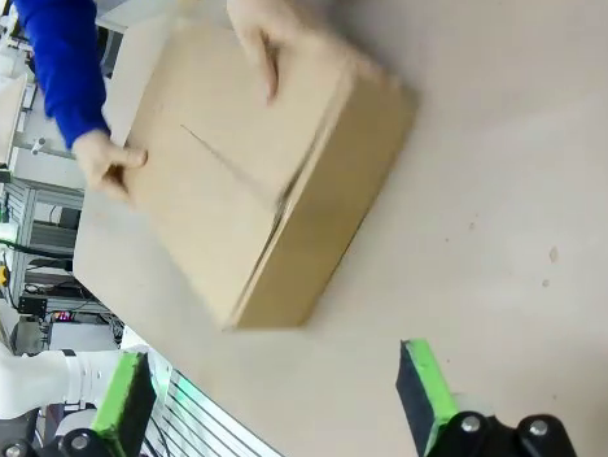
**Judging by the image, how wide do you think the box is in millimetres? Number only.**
252

